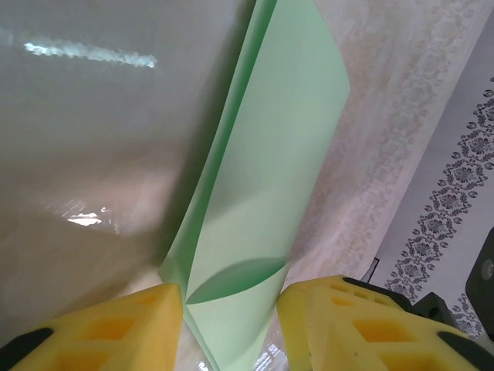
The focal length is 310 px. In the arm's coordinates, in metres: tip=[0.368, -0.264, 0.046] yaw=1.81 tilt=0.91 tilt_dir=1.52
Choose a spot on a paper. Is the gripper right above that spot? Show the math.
Paper: pixel (227, 258)
Spot straight below the gripper: (210, 273)
Offset right in the image ≈ 0.008 m
Offset up in the image ≈ 0.000 m
Image right, in the arm's axes = (cos(yaw), sin(yaw)) = (cos(1.81), sin(1.81)) = (-0.237, 0.972)
Image up, in the arm's axes = (-sin(yaw), cos(yaw)) = (-0.972, -0.237)
Move = offset right × image right + offset up × image up = 0.008 × (-0.237, 0.972) + 0.000 × (-0.972, -0.237) = (-0.002, 0.008) m
Target = tip + move = (0.368, -0.264) + (-0.002, 0.008) = (0.366, -0.256) m
Length of the move = √((-0.002)² + 0.008²) = 0.008 m
Lined up (within 0.02 m)? 0.008 < 0.02, so yes
